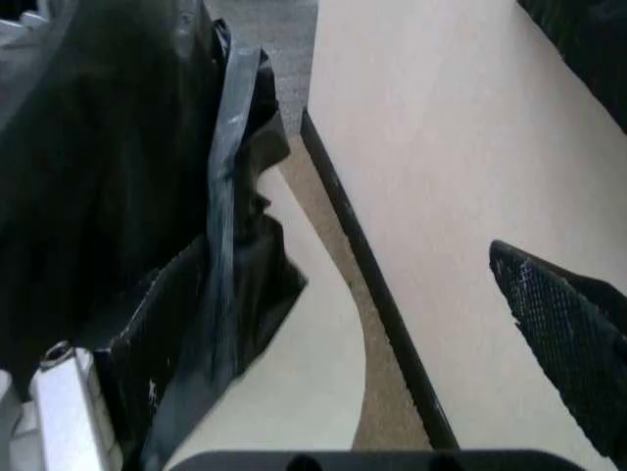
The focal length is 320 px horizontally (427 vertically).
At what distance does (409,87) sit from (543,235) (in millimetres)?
212

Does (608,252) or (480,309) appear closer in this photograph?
(608,252)

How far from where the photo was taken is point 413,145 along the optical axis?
0.426 metres

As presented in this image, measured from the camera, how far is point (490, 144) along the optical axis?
314 millimetres

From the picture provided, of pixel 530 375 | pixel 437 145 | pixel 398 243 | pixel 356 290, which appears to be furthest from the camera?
pixel 356 290

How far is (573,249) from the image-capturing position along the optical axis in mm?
255

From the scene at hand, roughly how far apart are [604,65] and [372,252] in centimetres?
41.1

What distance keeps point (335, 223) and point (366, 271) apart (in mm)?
114

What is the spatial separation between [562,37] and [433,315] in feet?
0.969

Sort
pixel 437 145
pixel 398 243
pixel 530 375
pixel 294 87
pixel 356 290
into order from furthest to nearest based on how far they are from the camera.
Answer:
pixel 294 87
pixel 356 290
pixel 398 243
pixel 437 145
pixel 530 375

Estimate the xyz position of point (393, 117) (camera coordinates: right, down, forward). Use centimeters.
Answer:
(12.3, -13.2, 45.7)

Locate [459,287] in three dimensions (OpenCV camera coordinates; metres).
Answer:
(0.186, 0.044, 0.386)

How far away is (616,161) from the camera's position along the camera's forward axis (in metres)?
0.222

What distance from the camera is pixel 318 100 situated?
0.690 m

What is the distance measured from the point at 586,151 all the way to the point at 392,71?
256 millimetres

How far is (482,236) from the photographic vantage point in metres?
0.343

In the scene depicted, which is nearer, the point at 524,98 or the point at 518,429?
the point at 524,98

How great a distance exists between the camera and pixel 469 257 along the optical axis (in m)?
0.364

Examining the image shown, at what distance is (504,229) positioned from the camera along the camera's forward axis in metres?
0.314

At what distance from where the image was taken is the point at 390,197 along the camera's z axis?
49.8cm

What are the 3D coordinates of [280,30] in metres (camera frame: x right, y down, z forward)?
(-0.095, -0.543, 1.099)

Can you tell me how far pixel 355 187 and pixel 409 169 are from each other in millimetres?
167

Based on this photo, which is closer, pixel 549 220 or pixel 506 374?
pixel 549 220
